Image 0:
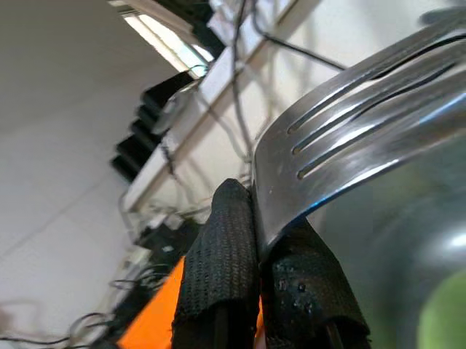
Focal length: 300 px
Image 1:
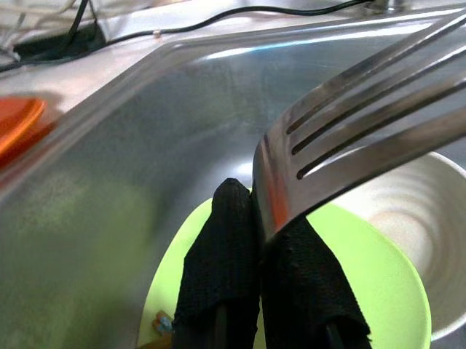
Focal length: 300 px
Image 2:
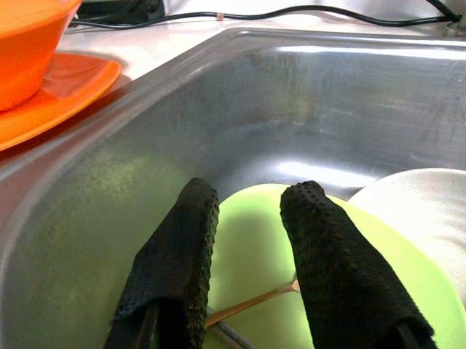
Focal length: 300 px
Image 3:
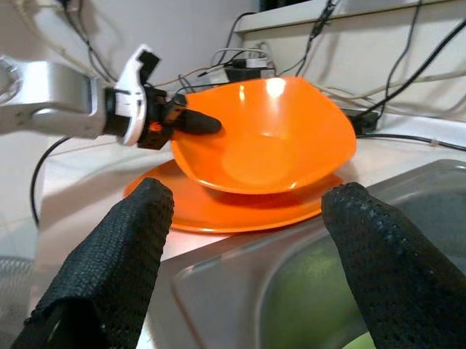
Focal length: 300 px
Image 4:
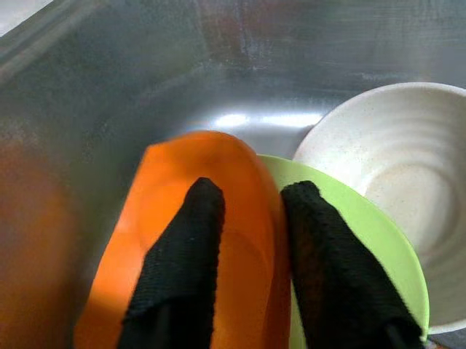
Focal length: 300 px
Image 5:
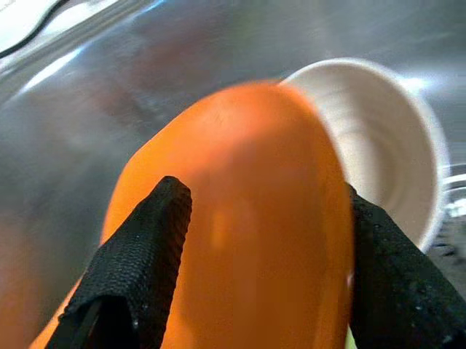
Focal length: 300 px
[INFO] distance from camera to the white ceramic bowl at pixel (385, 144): 26 cm
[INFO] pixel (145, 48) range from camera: 26 cm
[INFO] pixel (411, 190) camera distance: 24 cm
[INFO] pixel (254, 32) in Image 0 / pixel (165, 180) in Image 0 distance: 50 cm
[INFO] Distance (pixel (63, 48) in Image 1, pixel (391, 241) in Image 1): 51 cm
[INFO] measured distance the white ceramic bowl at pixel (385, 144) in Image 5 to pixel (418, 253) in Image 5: 22 cm
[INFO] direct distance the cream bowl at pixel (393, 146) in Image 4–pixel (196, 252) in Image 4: 20 cm
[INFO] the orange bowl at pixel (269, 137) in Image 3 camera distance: 38 cm
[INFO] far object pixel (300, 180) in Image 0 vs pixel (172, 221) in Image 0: pixel (172, 221) in Image 0
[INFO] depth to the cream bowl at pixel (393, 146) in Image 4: 21 cm
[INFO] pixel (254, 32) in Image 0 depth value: 43 cm
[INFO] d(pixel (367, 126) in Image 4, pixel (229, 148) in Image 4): 14 cm
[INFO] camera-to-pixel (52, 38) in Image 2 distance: 19 cm
